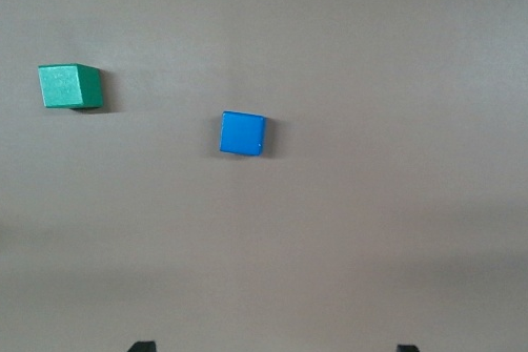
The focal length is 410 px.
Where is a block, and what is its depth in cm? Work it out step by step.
Pixel: (72, 84)
Opposite edges: (70, 64), (70, 107)
Span in pixels = 107 - 64 = 43 px
Actual span ≈ 5.1 cm
Distance from the camera = focal length * actual span / span in pixels = 410 * 5.1 / 43 = 48.6 cm
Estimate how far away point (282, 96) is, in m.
0.536
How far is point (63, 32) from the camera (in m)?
0.522
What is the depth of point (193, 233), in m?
0.574
